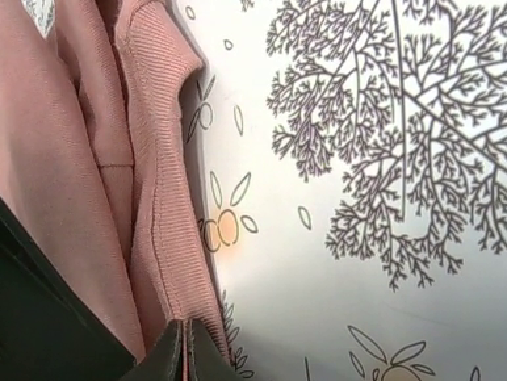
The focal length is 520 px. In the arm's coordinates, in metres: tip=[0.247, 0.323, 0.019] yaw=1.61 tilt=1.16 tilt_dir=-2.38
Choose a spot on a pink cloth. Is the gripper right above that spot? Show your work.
Pink cloth: at (71, 132)
Spot straight below the gripper: (184, 329)
Offset right in the picture ≈ -0.039 m
Offset up in the picture ≈ 0.060 m
Picture right, in the arm's axes = (cos(yaw), sin(yaw)) = (cos(1.61), sin(1.61)) = (-0.039, 0.999)
Picture up, in the arm's axes = (-sin(yaw), cos(yaw)) = (-0.999, -0.039)
Move = offset right · picture right + offset up · picture up = -0.039 · (-0.039, 0.999) + 0.060 · (-0.999, -0.039) = (-0.058, -0.041) m
New position = tip + move = (0.247, 0.323) + (-0.058, -0.041) = (0.189, 0.282) m
Length of the move = √((-0.058)² + (-0.041)²) = 0.071 m
Lined up (within 0.02 m)? 0.071 ≥ 0.02, so no
